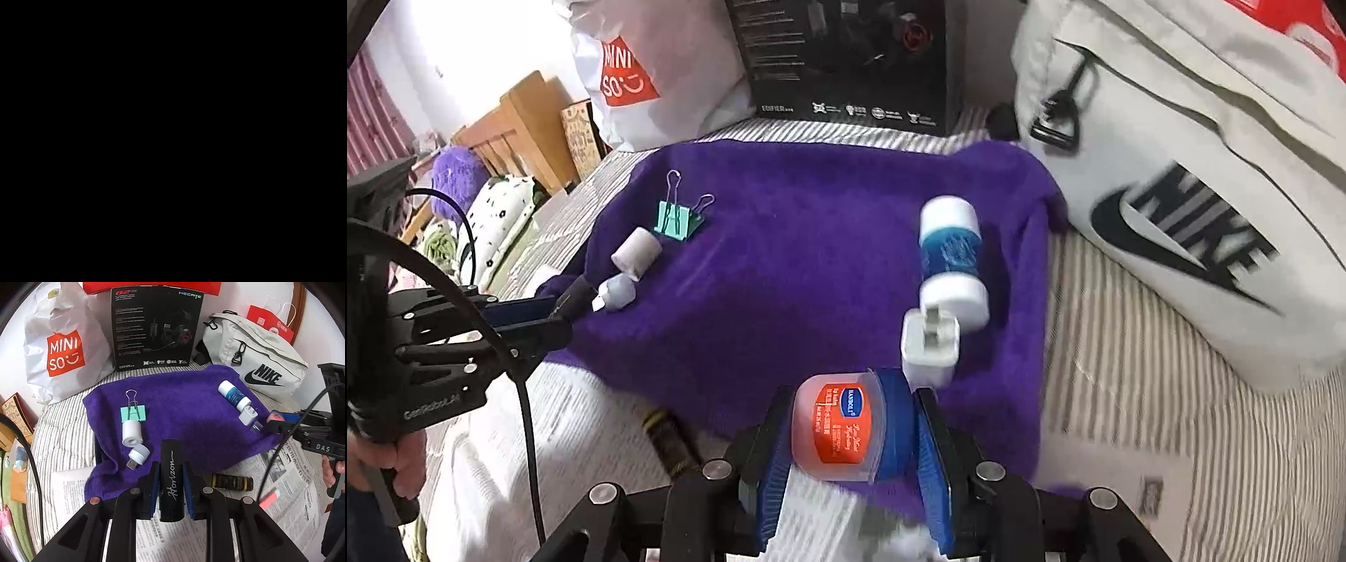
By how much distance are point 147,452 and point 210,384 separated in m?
0.23

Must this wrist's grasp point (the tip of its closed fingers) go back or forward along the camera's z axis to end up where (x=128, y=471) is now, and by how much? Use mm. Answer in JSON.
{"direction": "forward", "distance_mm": 42}

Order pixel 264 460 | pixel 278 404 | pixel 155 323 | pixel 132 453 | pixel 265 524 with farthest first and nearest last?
pixel 278 404
pixel 155 323
pixel 264 460
pixel 132 453
pixel 265 524

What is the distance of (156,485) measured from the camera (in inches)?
3.63

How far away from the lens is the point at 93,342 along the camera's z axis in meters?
0.18

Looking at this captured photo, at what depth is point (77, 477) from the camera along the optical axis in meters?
0.16

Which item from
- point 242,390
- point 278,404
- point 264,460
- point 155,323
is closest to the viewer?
point 264,460

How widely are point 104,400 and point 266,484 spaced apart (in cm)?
33.5

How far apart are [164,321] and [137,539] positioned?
409mm

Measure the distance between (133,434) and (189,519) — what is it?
140 mm

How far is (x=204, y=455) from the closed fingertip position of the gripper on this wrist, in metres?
0.09

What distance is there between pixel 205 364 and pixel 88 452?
409 millimetres

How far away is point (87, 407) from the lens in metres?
0.20

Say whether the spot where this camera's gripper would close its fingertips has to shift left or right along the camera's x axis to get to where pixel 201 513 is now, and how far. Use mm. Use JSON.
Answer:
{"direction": "right", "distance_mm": 18}

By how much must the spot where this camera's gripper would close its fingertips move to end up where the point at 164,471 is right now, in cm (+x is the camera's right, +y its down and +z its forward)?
(-0.5, 0.0, -1.8)

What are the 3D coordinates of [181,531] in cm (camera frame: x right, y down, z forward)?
(1.5, 13.0, 13.7)

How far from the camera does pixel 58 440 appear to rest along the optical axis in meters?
0.19

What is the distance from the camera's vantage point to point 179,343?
289 mm

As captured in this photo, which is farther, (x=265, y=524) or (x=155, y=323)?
(x=155, y=323)

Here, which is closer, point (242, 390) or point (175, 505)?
point (175, 505)

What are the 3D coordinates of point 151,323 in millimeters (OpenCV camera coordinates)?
(-44, -248, 226)

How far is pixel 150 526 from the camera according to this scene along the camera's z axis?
0.14 m

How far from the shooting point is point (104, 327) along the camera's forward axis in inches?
7.89

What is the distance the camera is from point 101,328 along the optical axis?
7.63 inches

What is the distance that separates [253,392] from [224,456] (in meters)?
0.27

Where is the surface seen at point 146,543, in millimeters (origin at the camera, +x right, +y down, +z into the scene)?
(-31, 142, 122)

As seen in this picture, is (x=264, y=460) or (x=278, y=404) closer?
(x=264, y=460)
